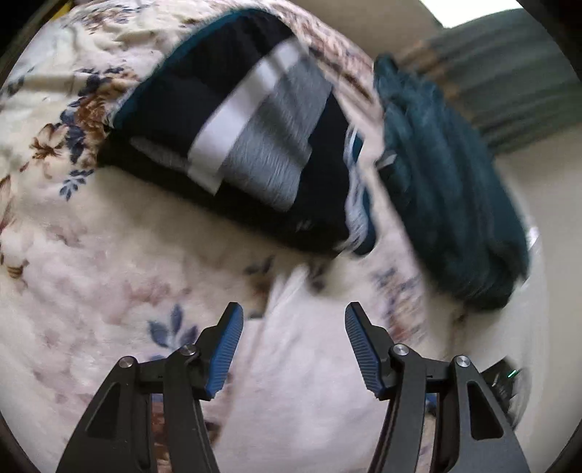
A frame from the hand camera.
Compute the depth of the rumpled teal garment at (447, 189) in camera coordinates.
The depth is 40.2 centimetres.
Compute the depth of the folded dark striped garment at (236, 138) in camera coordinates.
The depth is 14.8 centimetres.
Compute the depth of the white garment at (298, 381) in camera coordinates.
The depth is 25.2 centimetres.
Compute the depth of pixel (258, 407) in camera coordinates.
The depth is 21.0 centimetres.
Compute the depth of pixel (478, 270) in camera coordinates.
The depth is 41.0 centimetres.
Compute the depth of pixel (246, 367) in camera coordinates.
The depth is 21.6 centimetres.
